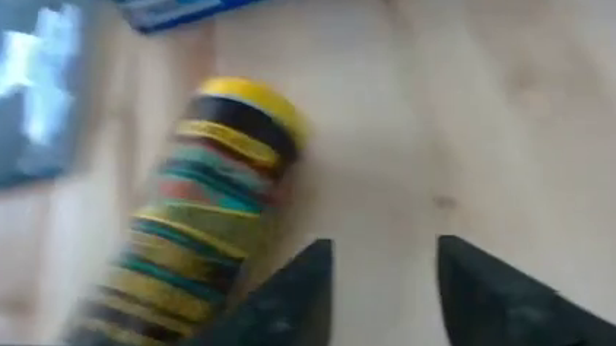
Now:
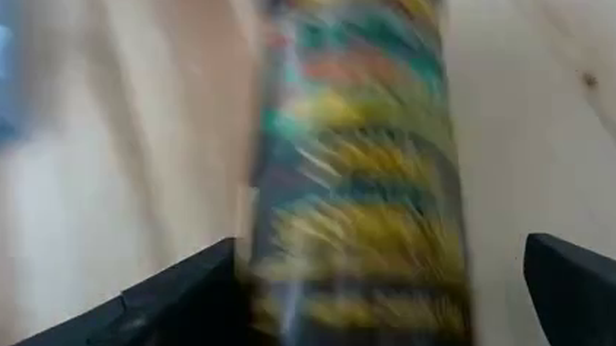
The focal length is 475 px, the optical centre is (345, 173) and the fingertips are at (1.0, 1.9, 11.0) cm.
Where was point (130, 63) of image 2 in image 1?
[142, 127]
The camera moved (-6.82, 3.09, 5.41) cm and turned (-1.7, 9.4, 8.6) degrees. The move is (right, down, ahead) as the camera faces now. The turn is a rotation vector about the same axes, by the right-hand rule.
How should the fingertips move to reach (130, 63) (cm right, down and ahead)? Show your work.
Match in image 1: (142, 127)
Lens distortion: small
Corrected for the turn = (142, 127) rotated by (1.7, -9.4, -8.6) degrees = (35, 148)
Parallax in x = 35 - 130 = -95 px
Pixels from centre = 35 - 345 = -310 px
Depth = (focal length * move right - pixels from centre * move ahead) / parallax = (475 * (-6.82) - (-310) * 5.41) / (-95) = (-3239.5 - (-1677.1)) / (-95) = -1562.4 / (-95) = 16.4 cm
Right of the camera = (x - centre x) * depth / focal length = (130 - 345) * 16.4 / 475 = -7.4 cm
Down from the camera = (y - centre y) * depth / focal length = (63 - 173) * 16.4 / 475 = -3.8 cm
From the fingertips = (right, down, depth) - fingertips = (-7.4, -3.8, 16.4) - (1.0, 1.9, 11.0) = (-8.4, -5.7, 5.4) cm
Would closing now pinch that exact spot? no
